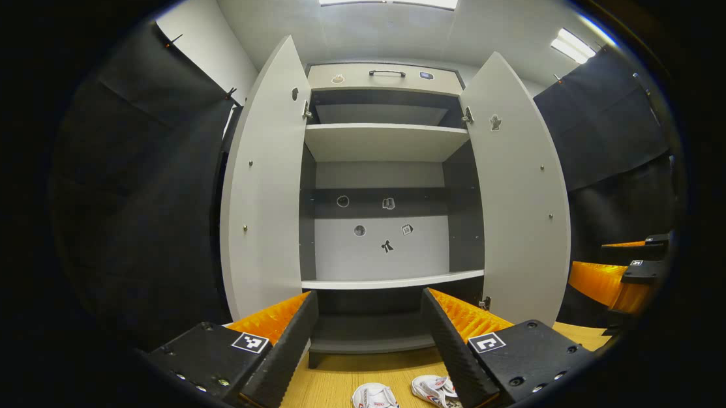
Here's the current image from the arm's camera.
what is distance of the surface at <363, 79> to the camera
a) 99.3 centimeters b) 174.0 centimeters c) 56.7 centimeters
c) 56.7 centimeters
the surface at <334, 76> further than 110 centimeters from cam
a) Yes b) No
b) No
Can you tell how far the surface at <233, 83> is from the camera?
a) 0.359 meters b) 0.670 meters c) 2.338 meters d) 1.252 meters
d) 1.252 meters
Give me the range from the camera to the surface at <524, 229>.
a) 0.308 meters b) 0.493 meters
a) 0.308 meters
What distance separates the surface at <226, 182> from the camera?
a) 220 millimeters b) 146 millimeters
a) 220 millimeters
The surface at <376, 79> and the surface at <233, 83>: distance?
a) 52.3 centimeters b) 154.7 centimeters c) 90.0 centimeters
b) 154.7 centimeters
